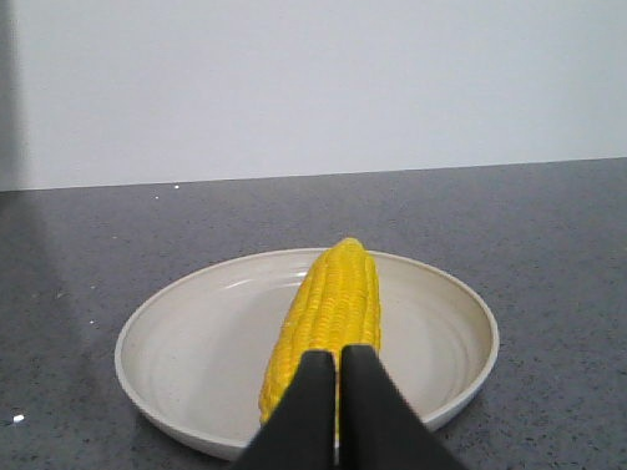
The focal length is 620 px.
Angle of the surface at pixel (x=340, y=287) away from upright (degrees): 81
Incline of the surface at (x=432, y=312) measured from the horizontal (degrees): 19
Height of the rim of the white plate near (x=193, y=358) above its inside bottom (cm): 2
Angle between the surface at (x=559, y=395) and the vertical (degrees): 90
